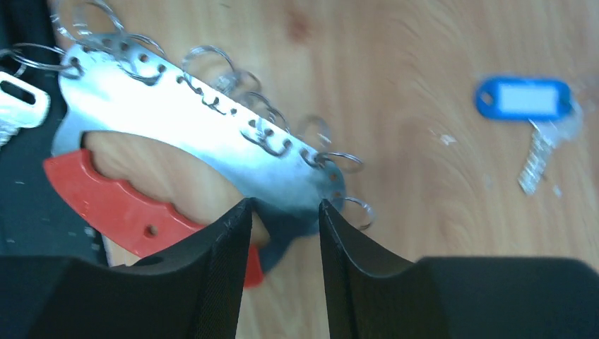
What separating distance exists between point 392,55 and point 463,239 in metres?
0.103

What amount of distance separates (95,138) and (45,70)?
1.52 inches

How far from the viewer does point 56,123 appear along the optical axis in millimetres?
145

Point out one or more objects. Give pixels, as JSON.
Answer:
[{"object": "keyring", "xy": [227, 82]}]

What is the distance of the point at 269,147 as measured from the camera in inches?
5.84

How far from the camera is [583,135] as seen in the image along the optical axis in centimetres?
16.0

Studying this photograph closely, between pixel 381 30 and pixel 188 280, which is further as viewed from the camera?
pixel 381 30

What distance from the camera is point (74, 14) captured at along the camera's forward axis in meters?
0.144

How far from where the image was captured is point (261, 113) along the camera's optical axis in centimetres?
15.1

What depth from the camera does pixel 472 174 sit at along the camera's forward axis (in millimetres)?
158

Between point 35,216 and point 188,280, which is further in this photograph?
point 35,216

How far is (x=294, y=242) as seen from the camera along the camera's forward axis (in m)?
0.155

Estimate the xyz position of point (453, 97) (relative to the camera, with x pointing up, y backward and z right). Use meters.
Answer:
(0.036, -0.156, 0.081)

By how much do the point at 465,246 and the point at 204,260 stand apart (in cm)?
14.2

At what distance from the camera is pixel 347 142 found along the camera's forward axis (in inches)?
6.05

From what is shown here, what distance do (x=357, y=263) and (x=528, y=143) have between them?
0.144 metres

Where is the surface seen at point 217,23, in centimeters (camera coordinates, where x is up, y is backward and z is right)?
(7.0, -14.8, -3.8)

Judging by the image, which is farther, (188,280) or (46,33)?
(46,33)
